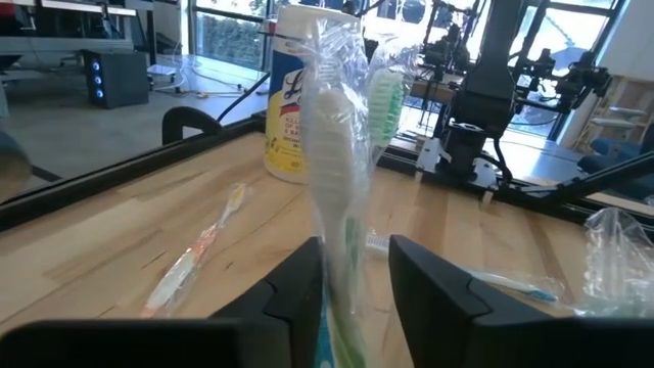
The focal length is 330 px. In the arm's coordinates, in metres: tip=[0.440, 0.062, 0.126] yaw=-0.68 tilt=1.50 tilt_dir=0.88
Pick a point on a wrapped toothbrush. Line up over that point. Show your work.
Wrapped toothbrush: at (342, 184)
Spot straight below the gripper: (359, 244)
Offset right in the picture ≈ -0.010 m
Offset up in the picture ≈ 0.004 m
Picture right, in the arm's axes = (cos(yaw), sin(yaw)) = (cos(-0.68), sin(-0.68)) = (0.778, -0.629)
Picture up, in the arm's axes = (-sin(yaw), cos(yaw)) = (0.629, 0.778)
Move = offset right * picture right + offset up * picture up = -0.010 * (0.778, -0.629) + 0.004 * (0.629, 0.778) = (-0.005, 0.009) m
Target = tip + move = (0.440, 0.062) + (-0.005, 0.009) = (0.435, 0.071) m
Distance to move = sqrt((-0.005)^2 + 0.009^2) = 0.010 m
Lined up already (within 0.02 m)? 0.010 < 0.02, so yes
